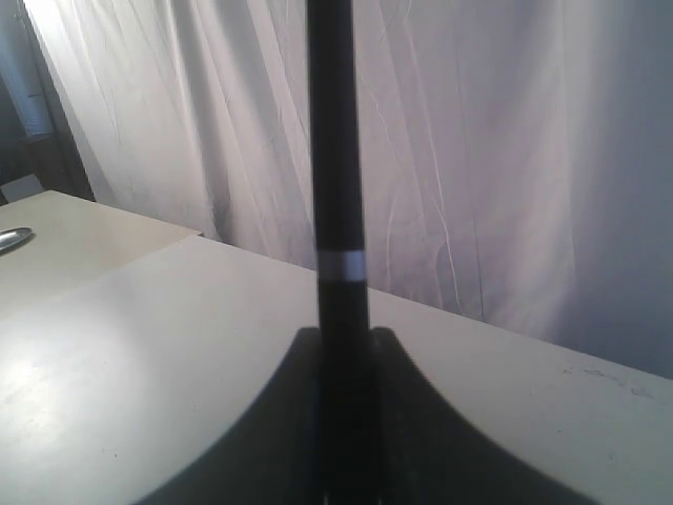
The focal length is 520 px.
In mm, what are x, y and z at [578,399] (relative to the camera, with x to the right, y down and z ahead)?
(259, 180, 557)

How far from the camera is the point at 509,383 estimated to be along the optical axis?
0.600 metres

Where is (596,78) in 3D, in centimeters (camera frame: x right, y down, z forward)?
(28.4, -16.5, 56.9)

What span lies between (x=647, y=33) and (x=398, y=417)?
1.874ft

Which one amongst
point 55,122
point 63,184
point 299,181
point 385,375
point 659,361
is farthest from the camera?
point 63,184

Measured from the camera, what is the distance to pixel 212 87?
1199 millimetres

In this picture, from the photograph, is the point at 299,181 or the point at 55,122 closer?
the point at 299,181

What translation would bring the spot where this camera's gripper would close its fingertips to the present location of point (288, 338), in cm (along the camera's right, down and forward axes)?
(-7.2, 12.8, 65.5)

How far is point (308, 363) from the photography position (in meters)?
0.103

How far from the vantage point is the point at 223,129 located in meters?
1.234

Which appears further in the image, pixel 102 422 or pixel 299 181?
pixel 299 181

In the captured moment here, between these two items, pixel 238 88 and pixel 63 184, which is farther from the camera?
pixel 63 184

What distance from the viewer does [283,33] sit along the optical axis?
3.088 ft

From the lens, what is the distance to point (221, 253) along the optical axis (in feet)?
3.803

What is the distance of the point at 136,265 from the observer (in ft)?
3.938

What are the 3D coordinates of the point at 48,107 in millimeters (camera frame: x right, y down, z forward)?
(-1235, -526, 2253)

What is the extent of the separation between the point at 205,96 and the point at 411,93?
0.640 meters

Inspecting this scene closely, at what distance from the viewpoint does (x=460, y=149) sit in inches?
29.25

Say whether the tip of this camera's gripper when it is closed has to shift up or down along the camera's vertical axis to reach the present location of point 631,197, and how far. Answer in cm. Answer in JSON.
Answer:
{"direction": "up", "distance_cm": 7.1}

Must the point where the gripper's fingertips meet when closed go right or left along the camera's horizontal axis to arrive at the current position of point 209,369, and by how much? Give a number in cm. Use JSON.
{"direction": "left", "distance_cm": 18.1}

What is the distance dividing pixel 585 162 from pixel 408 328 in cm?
31.5

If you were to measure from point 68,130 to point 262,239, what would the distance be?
1.333 meters

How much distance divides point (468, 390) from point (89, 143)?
6.139ft

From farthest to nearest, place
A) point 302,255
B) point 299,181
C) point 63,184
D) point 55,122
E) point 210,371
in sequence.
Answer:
point 63,184, point 55,122, point 302,255, point 299,181, point 210,371

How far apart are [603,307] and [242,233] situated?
0.913 m

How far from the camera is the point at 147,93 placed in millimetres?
1467

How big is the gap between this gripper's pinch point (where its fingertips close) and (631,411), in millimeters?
526
